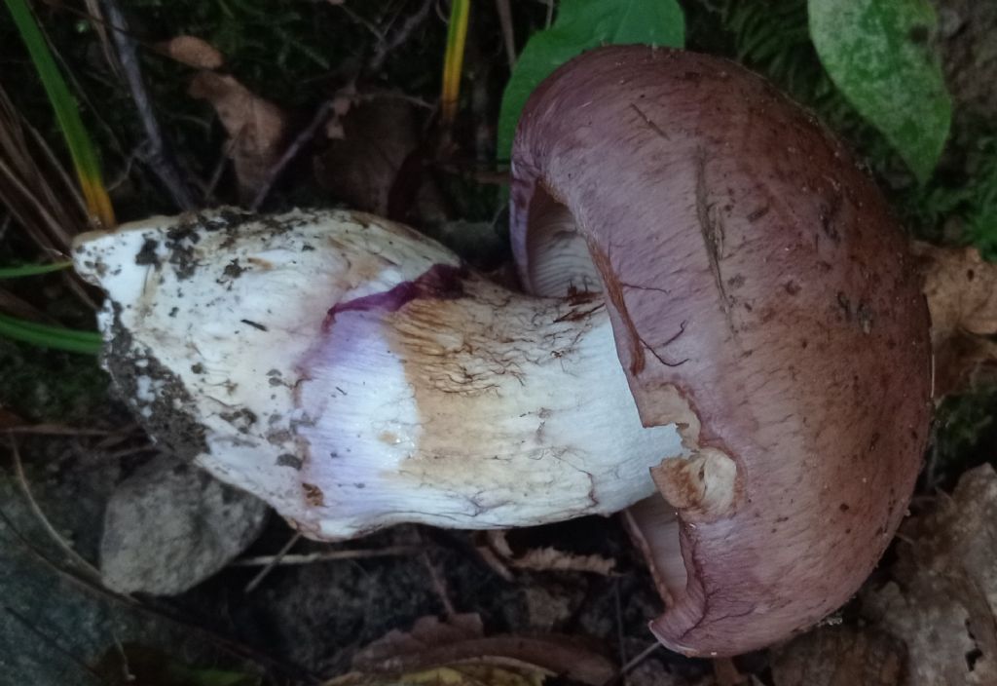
Q1. Please give distance of the mushroom cap located at 736,325 from the uprooted mushroom located at 578,376. (Unit: mm)
A1. Approximately 36mm.

Q2. Please, the length of the uprooted mushroom located at 578,376 (mm)?
A2. Approximately 108mm.

Q3. Quick question, how long is the mushroom cap located at 736,325 (mm)?
A3. Approximately 72mm.

Q4. How far should the jaws open to grab the uprooted mushroom located at 578,376 (mm)?
A4. Approximately 77mm.

Q5. Looking at the white mushroom stem located at 365,375, how wide is it (mm)?
A5. Approximately 46mm.

Q6. What's the span of the white mushroom stem located at 365,375 along its longest direction (mm)?
A6. Approximately 90mm.

